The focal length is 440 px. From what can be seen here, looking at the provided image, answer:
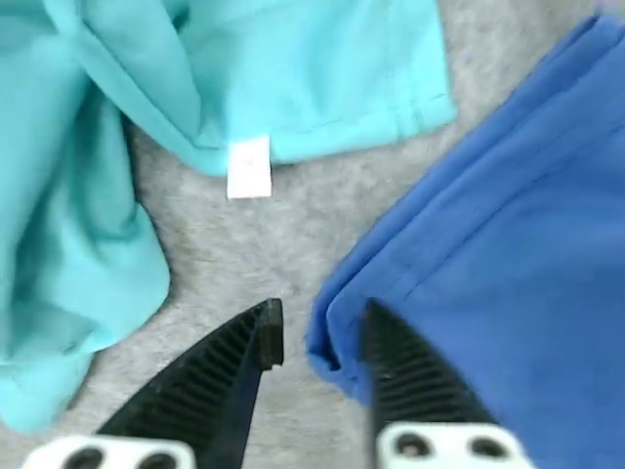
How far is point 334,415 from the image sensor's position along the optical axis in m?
0.193

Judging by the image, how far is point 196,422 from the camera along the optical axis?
0.272ft

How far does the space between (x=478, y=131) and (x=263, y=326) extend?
3.54 inches

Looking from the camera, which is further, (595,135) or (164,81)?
(595,135)

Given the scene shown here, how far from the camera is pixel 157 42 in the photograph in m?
0.110

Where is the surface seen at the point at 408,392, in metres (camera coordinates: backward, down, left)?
(-0.088, 0.032, -0.021)

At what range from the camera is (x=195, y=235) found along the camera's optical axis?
0.159m

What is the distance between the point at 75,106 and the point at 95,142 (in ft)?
0.047

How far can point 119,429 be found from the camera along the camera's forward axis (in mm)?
79

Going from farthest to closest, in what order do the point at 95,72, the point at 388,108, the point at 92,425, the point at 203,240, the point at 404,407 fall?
the point at 92,425 → the point at 203,240 → the point at 388,108 → the point at 95,72 → the point at 404,407

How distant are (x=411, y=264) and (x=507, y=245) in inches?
1.26

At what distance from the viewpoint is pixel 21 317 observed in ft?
0.451

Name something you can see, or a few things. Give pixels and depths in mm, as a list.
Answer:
- teal shirt (293, 69): 133 mm

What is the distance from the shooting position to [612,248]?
0.150 meters

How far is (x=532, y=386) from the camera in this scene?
173 mm

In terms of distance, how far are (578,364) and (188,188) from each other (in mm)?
159

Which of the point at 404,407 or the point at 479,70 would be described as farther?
the point at 479,70

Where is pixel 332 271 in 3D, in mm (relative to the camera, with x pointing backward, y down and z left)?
(-164, 15, -11)
